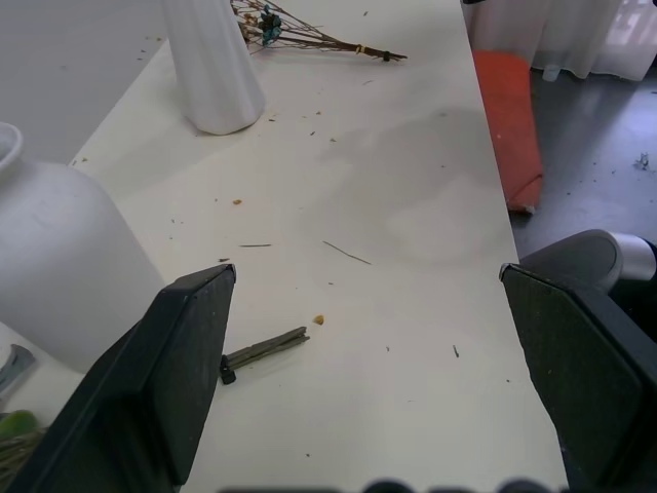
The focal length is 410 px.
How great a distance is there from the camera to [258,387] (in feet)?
0.775

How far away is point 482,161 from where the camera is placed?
34.6 centimetres

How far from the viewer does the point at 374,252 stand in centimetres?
29.3

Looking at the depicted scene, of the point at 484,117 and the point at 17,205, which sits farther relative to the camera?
the point at 484,117

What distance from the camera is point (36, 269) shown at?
0.588ft

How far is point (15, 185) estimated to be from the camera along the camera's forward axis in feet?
0.557

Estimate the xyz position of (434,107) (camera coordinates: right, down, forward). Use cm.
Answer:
(10.5, -14.0, 40.2)

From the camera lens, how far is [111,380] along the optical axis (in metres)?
0.062

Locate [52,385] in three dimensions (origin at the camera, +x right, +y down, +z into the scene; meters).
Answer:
(-0.169, 0.085, 0.245)

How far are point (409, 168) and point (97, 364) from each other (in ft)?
1.029

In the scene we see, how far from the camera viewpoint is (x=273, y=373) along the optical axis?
24.1cm

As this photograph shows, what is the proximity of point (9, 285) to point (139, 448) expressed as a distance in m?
0.160

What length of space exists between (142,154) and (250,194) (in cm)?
13.0

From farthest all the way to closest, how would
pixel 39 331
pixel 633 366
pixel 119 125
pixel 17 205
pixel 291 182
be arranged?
pixel 119 125 → pixel 291 182 → pixel 39 331 → pixel 17 205 → pixel 633 366

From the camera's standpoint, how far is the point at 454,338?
24.6 centimetres

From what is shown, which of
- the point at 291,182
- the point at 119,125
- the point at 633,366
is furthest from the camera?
the point at 119,125

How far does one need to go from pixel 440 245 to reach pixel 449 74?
0.245m

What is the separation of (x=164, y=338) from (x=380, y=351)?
0.193 meters

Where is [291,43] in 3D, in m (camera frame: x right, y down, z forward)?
(-0.048, -0.259, 0.511)

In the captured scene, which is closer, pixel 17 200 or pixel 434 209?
pixel 17 200

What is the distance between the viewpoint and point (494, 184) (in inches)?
12.89

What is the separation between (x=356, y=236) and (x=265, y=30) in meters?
0.313

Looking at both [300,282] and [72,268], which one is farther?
[300,282]
